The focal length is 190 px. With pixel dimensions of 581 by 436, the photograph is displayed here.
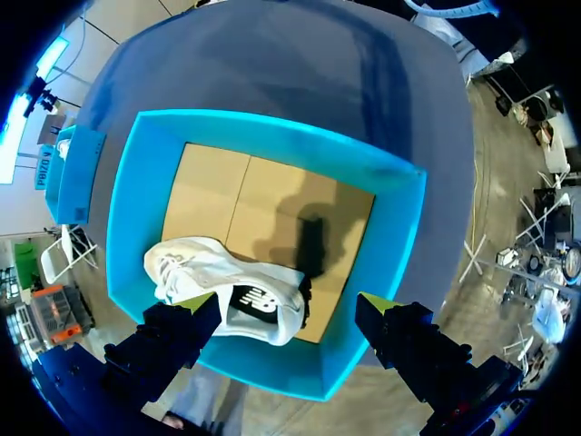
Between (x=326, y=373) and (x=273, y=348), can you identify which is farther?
(x=273, y=348)

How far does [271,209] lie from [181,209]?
175mm

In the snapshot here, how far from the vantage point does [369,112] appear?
284 mm

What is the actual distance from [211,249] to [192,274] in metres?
0.072

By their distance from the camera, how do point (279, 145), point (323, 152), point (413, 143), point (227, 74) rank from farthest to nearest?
point (227, 74)
point (413, 143)
point (279, 145)
point (323, 152)

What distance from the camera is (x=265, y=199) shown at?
30.4cm

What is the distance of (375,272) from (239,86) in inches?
15.74

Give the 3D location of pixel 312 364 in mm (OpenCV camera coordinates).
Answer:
(37, 220, 237)

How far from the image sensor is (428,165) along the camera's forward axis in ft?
0.905

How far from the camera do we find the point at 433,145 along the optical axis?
0.273 metres

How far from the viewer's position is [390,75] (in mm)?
275

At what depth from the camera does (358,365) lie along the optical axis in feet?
0.980

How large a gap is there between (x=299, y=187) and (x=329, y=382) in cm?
28.9

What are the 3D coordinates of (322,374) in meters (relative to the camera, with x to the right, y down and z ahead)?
(0.049, 0.221, 0.211)

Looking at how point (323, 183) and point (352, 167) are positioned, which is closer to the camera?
point (352, 167)

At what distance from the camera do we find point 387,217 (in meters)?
0.218

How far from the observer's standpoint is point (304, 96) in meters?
0.295

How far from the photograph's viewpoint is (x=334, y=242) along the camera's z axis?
0.295 metres

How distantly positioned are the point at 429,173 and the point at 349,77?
239mm

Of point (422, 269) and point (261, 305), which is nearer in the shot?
point (261, 305)

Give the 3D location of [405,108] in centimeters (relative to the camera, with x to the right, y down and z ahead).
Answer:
(22.8, -22.3, 27.6)

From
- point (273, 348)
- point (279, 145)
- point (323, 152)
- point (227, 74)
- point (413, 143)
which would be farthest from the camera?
point (227, 74)

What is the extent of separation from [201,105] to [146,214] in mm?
243
